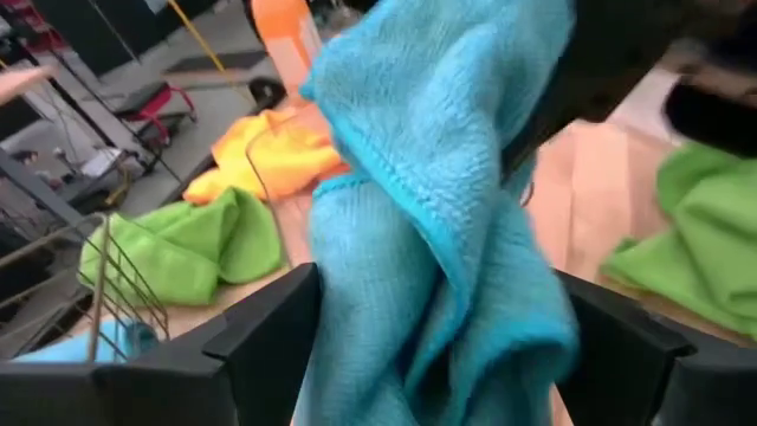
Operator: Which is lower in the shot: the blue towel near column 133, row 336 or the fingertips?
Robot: the blue towel near column 133, row 336
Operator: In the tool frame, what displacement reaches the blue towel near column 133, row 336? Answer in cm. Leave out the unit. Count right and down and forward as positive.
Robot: [-22, 15, 17]
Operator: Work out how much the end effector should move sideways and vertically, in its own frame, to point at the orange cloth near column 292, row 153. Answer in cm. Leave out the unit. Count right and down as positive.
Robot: [-13, 4]
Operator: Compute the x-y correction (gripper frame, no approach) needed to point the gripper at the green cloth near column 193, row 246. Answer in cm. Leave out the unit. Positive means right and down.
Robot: [-21, 11]
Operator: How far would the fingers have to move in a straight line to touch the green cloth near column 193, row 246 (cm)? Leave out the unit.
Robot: 35
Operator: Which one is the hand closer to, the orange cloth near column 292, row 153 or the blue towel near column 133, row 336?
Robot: blue towel
